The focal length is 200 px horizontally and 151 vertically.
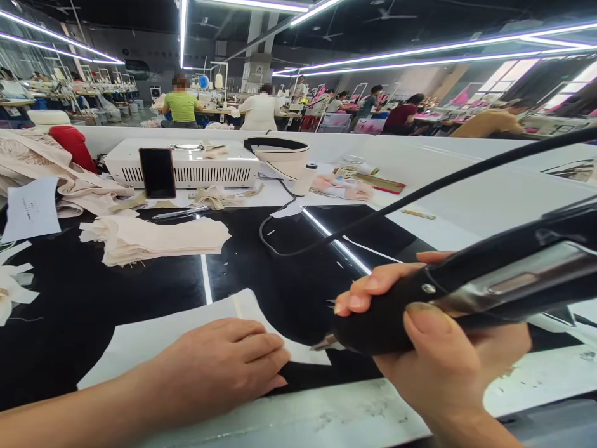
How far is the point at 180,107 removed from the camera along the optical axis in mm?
1846

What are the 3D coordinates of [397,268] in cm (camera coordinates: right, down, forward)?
(6.2, 4.0, 16.9)

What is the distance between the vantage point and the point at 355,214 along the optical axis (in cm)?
70.4

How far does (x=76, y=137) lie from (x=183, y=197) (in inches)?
13.24

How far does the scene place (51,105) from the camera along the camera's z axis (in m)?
1.899

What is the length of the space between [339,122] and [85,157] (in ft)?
19.072

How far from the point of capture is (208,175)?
48.6 cm

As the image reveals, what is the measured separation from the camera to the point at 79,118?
2.160 metres

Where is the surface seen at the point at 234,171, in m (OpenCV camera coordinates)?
(-0.165, -0.192, 0.515)

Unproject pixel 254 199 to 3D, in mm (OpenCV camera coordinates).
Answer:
(-111, -85, 520)

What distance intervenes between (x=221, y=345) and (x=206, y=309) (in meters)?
0.082

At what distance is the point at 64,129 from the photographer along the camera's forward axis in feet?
1.013

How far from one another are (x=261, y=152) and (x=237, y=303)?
0.550 m

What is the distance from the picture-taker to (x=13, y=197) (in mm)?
199

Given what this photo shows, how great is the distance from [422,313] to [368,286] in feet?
0.130

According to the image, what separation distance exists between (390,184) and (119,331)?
94.0 cm

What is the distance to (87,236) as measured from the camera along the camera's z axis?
0.238 metres

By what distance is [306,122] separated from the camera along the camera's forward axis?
5.677 metres
